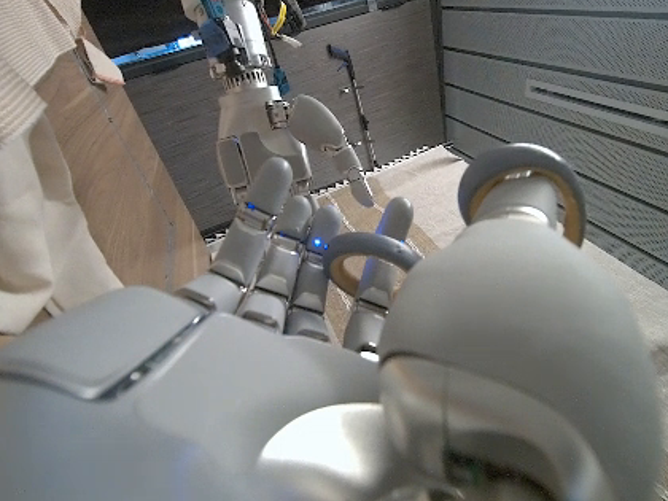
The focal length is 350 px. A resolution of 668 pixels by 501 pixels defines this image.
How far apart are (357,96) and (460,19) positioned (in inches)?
27.30

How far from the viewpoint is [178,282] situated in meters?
0.640

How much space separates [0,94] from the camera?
0.222 meters

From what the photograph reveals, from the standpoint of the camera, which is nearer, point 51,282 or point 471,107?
point 51,282

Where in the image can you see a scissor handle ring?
(374, 253)

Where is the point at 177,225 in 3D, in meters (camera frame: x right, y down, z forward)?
(-0.320, -0.049, 0.773)

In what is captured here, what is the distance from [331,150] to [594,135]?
5.140 ft

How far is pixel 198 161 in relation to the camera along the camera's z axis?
6.591 ft

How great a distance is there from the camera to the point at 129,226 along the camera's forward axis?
1.695 ft

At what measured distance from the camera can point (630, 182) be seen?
4.316 ft

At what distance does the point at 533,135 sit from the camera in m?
1.714

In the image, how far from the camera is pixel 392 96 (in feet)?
7.196

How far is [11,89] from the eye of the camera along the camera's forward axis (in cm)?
23.5

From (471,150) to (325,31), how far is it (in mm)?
1102

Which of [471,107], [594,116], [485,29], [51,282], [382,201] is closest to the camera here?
[51,282]

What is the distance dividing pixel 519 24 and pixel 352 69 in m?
0.883

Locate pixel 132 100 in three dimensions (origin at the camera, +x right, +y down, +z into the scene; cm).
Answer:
(-96.0, -66.9, 182.4)

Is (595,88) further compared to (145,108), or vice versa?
(145,108)
